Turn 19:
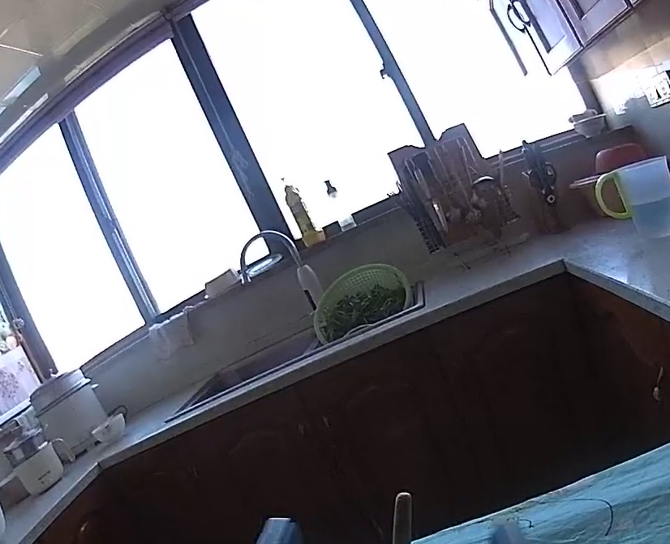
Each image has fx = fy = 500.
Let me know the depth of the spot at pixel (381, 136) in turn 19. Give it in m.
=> 1.84
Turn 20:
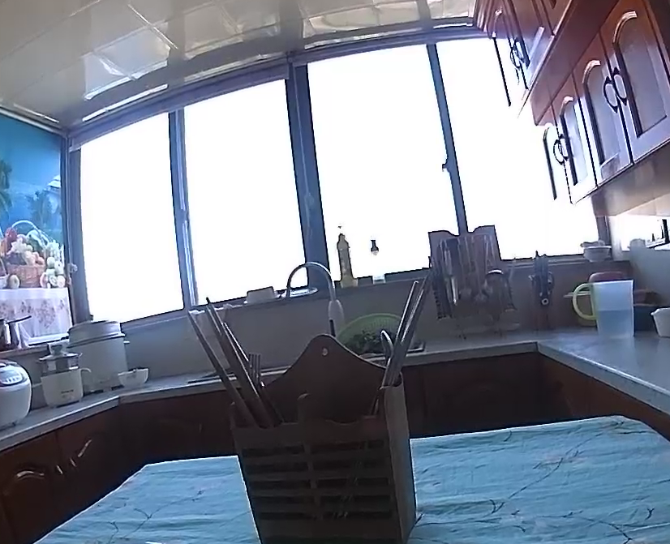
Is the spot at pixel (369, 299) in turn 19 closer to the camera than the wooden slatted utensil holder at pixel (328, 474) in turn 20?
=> No.
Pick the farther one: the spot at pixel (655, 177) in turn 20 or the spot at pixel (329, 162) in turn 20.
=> spot at pixel (329, 162) in turn 20
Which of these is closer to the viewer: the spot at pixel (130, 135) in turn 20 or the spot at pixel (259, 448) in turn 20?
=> spot at pixel (259, 448) in turn 20
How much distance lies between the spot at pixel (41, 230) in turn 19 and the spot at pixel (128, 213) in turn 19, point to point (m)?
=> 0.47
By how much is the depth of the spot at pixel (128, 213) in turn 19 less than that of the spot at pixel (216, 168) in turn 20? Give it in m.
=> 0.37
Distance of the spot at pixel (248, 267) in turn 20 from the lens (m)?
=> 2.33
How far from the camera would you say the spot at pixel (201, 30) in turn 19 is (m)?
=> 1.82
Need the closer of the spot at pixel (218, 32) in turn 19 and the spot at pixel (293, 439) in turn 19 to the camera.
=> spot at pixel (293, 439) in turn 19
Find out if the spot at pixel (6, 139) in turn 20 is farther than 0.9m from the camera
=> Yes.
